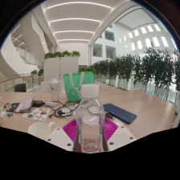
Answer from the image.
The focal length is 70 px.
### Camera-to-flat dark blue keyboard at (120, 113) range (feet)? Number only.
1.3

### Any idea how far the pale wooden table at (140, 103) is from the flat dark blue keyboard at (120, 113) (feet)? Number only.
1.2

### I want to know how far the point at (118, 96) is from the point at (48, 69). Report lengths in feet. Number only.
9.5

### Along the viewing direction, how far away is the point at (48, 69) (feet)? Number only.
8.2

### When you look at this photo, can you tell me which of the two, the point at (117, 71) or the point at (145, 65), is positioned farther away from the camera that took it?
point at (117, 71)

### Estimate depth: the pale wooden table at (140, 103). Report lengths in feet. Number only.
1.9

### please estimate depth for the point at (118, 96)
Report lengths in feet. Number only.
2.6

